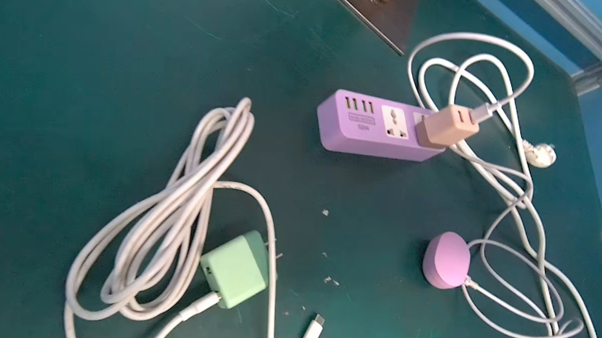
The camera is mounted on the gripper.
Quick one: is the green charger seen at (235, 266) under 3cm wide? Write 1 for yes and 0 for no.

0

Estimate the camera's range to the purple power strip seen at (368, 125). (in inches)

The distance between the lens and the purple power strip seen at (368, 125) is 13in.

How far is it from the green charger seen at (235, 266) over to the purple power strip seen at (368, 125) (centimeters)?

In the real scene, the green charger seen at (235, 266) and the purple power strip seen at (368, 125) are separated by 19cm, point to point.

